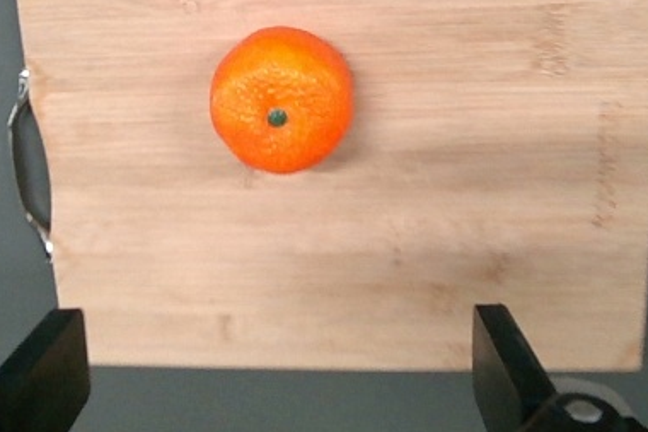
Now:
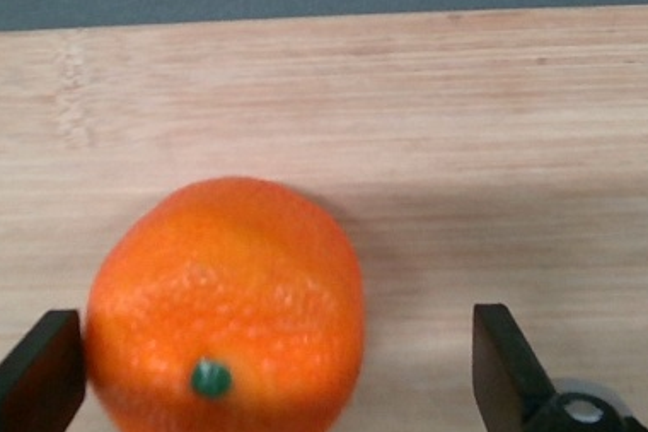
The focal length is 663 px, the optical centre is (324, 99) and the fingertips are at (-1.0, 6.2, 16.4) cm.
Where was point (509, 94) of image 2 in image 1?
out of view
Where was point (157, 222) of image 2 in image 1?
[246, 45]
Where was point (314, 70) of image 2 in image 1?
out of view
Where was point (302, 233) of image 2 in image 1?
[321, 52]
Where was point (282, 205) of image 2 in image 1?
[309, 40]
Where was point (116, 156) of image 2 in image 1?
[213, 17]
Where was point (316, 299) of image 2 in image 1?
[328, 81]
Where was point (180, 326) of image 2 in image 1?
[262, 91]
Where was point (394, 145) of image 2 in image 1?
[372, 11]
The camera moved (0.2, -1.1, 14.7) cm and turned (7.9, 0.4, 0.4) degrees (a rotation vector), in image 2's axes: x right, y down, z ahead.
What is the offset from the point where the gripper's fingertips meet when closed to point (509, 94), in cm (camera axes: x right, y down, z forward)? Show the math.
Same point in image 1: out of view, so can't triangulate
Depth by eye ≈ 18.5 cm
Right of the camera = (x - centre x) * depth / focal length = (509 - 324) * 18.5 / 663 = 5.2 cm
Down from the camera = (y - centre y) * depth / focal length = (94 - 99) * 18.5 / 663 = -0.1 cm
Offset = (right, down, depth) - fingertips = (5.2, -0.1, 18.5) - (-1.0, 6.2, 16.4) = (6.2, -6.3, 2.1) cm
Between the fingers? no
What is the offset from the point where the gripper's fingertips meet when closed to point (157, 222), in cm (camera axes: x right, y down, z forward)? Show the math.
Same point in image 1: (246, 45)
Lens distortion: small
Corrected for the turn = (246, 45) rotated by (-7.9, -0.4, -0.4) degrees = (241, 137)
Disparity in y = 137 - 222 = -85 px
Pixels from centre = 137 - 99 = 38 px
Depth = (focal length * move down - pixels from centre * move ahead) / disparity = (663 * (-1.1) - 38 * 14.7) / (-85) = (-729.3 - 558.6) / (-85) = -1287.9 / (-85) = 15.2 cm
Right of the camera = (x - centre x) * depth / focal length = (157 - 324) * 15.2 / 663 = -3.8 cm
Down from the camera = (y - centre y) * depth / focal length = (222 - 99) * 15.2 / 663 = 2.8 cm
Offset = (right, down, depth) - fingertips = (-3.8, 2.8, 15.2) - (-1.0, 6.2, 16.4) = (-2.8, -3.4, -1.2) cm
Between the fingers? no
